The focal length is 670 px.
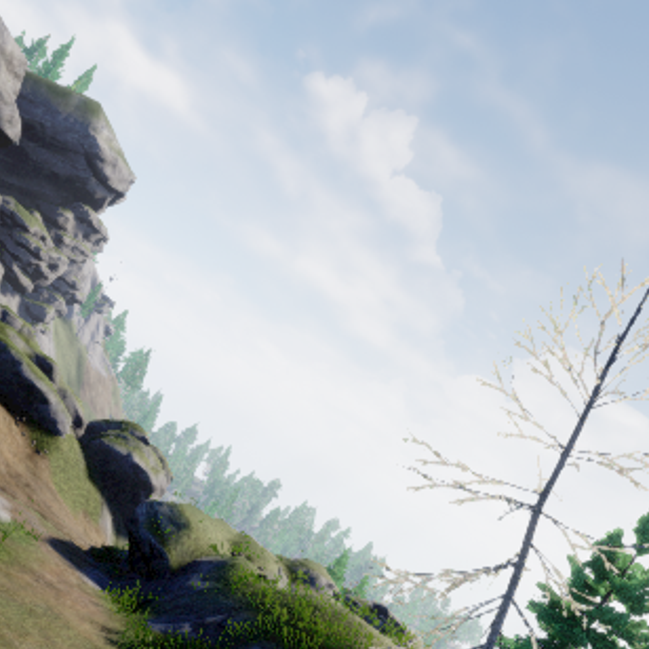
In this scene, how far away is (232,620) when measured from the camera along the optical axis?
15.5 meters

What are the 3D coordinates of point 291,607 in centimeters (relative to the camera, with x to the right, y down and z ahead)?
(-86, 729, 1626)

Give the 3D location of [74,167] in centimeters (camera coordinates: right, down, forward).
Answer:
(-2840, -1692, 7802)

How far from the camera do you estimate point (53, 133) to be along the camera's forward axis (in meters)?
75.5

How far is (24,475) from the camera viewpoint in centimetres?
2886

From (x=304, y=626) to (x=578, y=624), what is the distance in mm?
15085

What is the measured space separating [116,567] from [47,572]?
5.47 metres

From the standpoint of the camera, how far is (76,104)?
258ft

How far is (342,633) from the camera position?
14.6m

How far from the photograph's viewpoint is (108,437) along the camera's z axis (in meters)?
37.2

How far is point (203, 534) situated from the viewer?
21.9 m

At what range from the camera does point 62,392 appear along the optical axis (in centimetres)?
3598

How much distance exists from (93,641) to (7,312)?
26.3m

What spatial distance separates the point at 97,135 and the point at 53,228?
11.6 meters

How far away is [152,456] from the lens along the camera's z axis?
3892cm

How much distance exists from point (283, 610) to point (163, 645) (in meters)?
2.91

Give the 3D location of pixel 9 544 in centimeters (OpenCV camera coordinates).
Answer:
(-820, 569, 1607)
